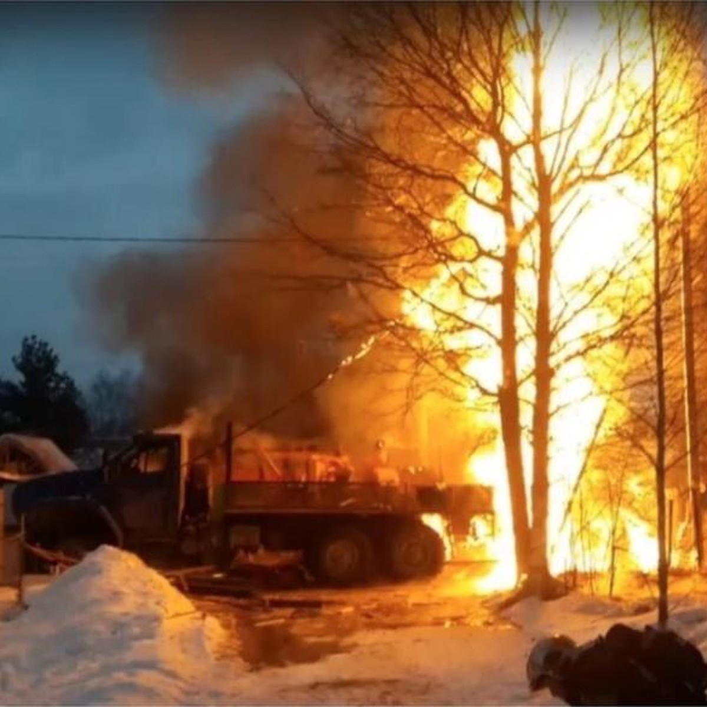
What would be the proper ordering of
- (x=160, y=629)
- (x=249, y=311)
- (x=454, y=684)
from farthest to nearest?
(x=249, y=311), (x=160, y=629), (x=454, y=684)

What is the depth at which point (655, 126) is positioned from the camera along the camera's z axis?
10383mm

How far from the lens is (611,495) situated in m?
16.4

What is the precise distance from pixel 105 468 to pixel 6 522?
5.72ft

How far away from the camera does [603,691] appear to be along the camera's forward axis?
7188mm

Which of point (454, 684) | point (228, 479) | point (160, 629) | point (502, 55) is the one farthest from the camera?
point (228, 479)

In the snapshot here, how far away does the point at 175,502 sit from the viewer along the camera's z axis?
18.1m

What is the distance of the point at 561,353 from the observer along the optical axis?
613 inches

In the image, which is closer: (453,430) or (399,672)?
(399,672)

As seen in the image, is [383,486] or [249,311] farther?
[249,311]

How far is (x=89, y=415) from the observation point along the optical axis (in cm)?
6112

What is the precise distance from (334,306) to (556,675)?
19.0m

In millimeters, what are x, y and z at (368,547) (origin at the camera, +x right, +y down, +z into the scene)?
(217, 2801, 18000)

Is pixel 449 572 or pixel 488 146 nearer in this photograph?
pixel 488 146

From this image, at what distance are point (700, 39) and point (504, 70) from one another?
2514 millimetres

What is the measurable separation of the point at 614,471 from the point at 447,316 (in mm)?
5579

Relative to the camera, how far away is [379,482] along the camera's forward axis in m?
18.9

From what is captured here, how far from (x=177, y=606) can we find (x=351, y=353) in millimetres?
12881

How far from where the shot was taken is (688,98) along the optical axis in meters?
15.4

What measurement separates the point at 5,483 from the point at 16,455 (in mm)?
9309

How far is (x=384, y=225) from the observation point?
769 inches

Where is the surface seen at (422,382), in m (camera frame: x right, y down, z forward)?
(1.15, 0.49, 20.81)

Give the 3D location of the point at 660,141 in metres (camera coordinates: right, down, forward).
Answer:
(3.73, -2.57, 15.10)
